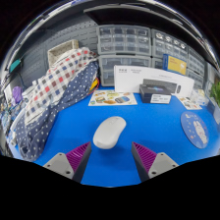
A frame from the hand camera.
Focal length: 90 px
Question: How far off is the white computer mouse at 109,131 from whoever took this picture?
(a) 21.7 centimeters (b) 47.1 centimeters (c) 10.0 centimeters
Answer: (a)

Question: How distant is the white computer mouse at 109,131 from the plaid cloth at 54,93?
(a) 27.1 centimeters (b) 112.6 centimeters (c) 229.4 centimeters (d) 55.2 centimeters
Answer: (a)

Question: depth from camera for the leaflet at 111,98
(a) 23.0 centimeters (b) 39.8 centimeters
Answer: (b)

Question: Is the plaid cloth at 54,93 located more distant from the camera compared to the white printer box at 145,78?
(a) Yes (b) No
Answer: (b)

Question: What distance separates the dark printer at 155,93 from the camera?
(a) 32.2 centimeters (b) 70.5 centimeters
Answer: (a)

